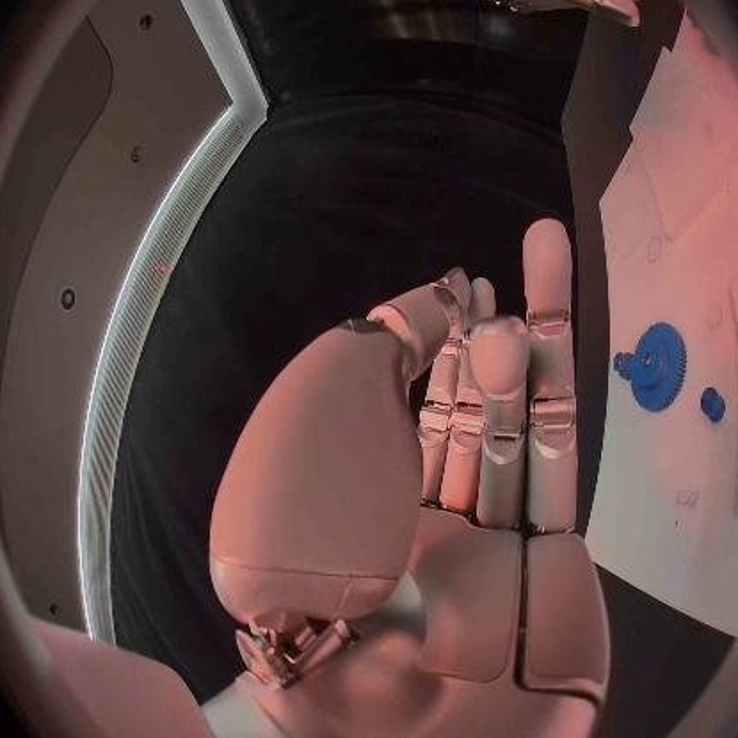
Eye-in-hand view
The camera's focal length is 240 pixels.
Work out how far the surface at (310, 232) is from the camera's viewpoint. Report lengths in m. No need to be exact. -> About 0.77 m.
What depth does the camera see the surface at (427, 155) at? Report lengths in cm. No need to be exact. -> About 71 cm.
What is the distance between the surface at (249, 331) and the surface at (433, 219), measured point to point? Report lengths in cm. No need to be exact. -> About 65 cm.
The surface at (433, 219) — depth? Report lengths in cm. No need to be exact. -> About 64 cm.
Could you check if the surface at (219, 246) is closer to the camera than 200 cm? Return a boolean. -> True
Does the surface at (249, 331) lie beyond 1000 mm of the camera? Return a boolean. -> False
